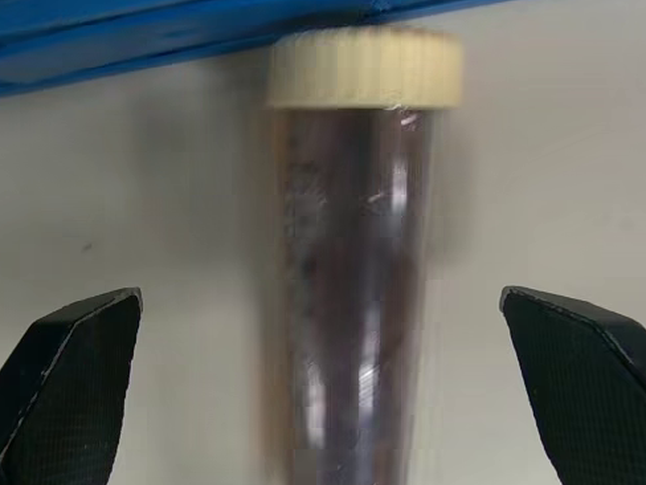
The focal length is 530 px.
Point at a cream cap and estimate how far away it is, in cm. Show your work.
Position in the image: (360, 66)
Edges: (270, 67), (461, 67)
Size in pixels = 461 - 270 = 191 px
Actual size: about 3.5 cm
Distance = focal length * actual size / size in pixels = 530 * 3.5 / 191 = 9.7 cm
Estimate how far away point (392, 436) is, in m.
0.118
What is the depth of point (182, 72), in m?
0.117
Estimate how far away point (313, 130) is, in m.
0.100
